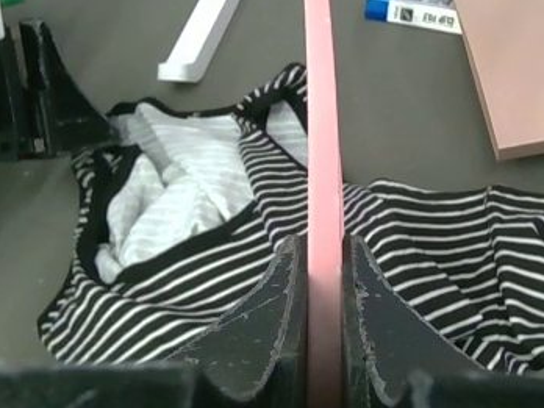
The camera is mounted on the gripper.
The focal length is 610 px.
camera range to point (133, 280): 38.1 cm
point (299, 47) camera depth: 53.6 cm
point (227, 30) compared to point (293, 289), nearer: Point (293, 289)
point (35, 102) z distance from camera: 45.0 cm
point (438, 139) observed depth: 43.4 cm
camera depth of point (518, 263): 32.7 cm
